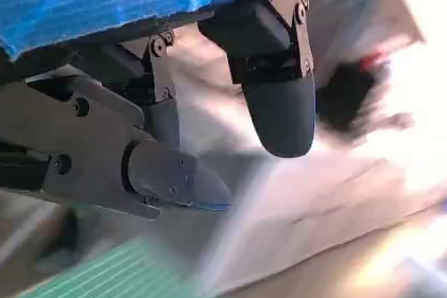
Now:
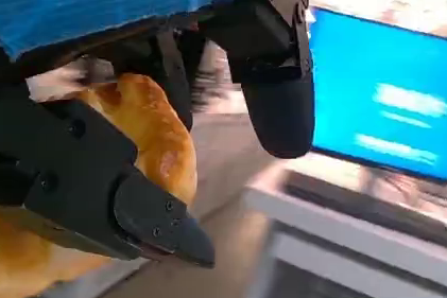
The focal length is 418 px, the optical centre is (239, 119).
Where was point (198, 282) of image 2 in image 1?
out of view
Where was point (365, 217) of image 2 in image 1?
out of view
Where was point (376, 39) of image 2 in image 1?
out of view
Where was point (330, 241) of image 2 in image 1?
out of view
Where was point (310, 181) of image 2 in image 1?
out of view
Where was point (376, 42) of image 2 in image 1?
out of view
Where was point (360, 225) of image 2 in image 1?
out of view
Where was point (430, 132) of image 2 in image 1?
out of view
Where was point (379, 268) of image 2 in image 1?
out of view
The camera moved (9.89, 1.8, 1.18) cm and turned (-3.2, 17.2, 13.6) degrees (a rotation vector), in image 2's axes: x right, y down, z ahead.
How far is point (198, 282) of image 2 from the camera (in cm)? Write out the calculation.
Match in image 1: out of view, so can't triangulate
Depth: about 178.6 cm
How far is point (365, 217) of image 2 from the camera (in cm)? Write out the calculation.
Match in image 1: out of view, so can't triangulate
Depth: about 97.3 cm
